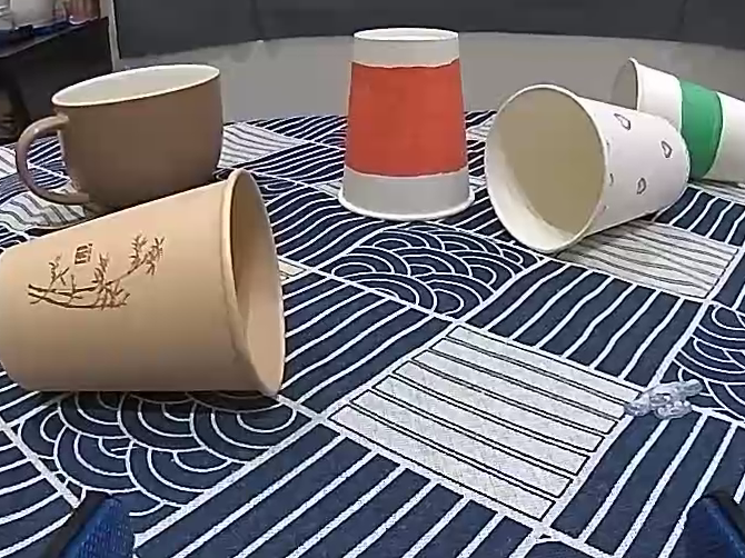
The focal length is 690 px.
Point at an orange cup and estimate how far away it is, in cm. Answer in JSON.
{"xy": [407, 122], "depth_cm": 32.7}
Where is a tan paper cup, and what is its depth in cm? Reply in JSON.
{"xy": [138, 294], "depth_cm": 18.0}
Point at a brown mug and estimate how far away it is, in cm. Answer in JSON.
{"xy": [138, 135], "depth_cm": 32.9}
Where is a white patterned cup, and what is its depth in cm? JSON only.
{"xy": [585, 165], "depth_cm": 29.5}
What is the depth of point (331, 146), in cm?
46.7
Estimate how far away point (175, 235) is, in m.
0.181
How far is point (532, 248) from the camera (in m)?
0.315
